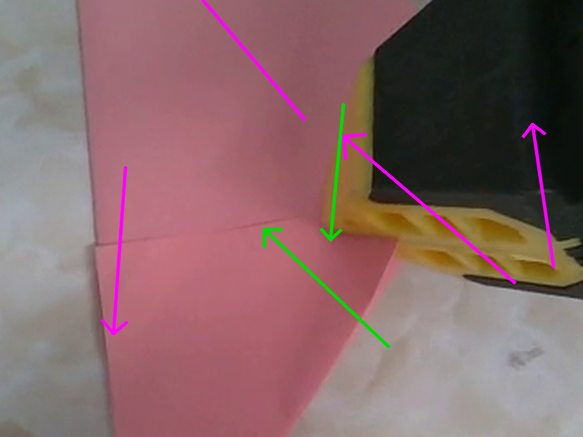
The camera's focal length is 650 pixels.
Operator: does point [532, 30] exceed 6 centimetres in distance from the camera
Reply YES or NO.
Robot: YES.
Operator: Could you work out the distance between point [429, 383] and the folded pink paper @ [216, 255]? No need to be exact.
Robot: 7 centimetres.
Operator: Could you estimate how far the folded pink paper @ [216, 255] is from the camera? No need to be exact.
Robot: 18 centimetres.
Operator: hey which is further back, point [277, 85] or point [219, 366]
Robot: Point [277, 85].
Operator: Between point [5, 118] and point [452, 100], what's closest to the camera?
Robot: Point [452, 100].
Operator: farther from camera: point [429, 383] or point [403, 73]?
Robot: Point [429, 383].
